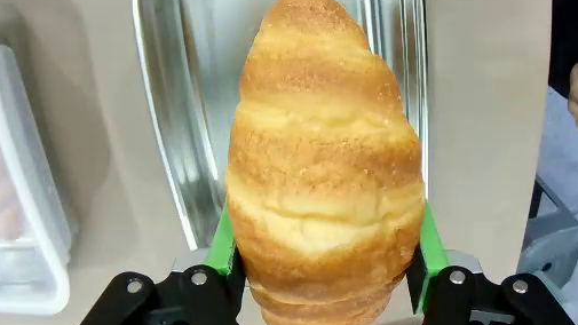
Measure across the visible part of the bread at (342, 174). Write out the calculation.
Actual size ≈ 5.5 cm
Endpoints: (227, 180), (420, 171)
Size in the image = sqrt((420 - 227)^2 + (180 - 171)^2) = 193 px
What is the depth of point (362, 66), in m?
0.112
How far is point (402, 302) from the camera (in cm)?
30.9
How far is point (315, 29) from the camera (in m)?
0.114
